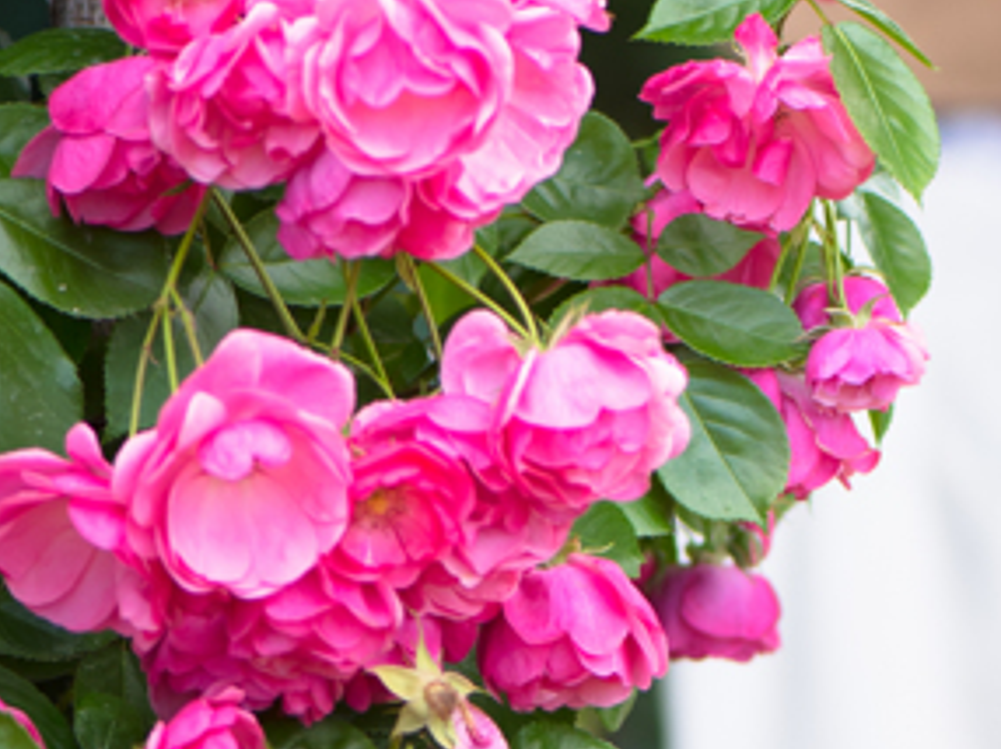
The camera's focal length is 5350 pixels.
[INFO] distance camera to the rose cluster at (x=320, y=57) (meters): 1.45
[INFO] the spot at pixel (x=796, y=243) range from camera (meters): 1.56
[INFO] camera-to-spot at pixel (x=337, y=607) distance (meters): 1.47
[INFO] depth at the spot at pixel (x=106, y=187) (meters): 1.51
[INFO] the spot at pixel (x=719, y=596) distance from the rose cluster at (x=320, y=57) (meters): 0.22
